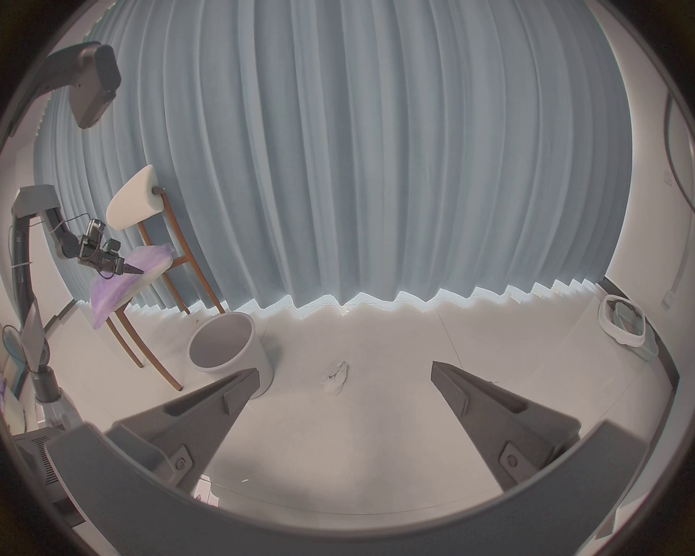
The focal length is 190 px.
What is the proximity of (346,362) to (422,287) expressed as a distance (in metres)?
0.495

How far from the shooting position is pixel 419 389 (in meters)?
0.512

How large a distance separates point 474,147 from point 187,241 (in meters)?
1.177

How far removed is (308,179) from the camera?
2.106ft

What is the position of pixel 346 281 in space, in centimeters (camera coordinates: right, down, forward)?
(-0.3, 1.2, 83.5)

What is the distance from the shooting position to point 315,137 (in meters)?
0.537

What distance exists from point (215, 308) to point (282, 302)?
370 mm

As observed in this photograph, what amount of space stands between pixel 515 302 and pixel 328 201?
104.0 centimetres

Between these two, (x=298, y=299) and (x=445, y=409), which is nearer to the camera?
(x=445, y=409)

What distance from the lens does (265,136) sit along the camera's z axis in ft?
1.682

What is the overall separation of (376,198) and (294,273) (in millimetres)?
474

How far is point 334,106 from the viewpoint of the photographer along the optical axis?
0.446 metres

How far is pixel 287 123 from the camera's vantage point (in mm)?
503

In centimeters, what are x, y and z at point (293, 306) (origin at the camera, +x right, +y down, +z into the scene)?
(-25.2, 13.0, 85.6)

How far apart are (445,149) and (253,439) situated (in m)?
1.066

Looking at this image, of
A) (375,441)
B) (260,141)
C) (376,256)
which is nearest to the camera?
(375,441)

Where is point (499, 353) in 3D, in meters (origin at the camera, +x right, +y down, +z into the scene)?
(0.588, 0.286, 0.566)

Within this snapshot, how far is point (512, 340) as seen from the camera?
0.599m

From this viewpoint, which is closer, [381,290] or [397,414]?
[397,414]

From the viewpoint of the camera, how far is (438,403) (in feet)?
1.531

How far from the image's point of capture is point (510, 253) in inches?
28.20

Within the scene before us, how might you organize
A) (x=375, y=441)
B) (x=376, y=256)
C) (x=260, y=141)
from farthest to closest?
(x=376, y=256) > (x=260, y=141) > (x=375, y=441)
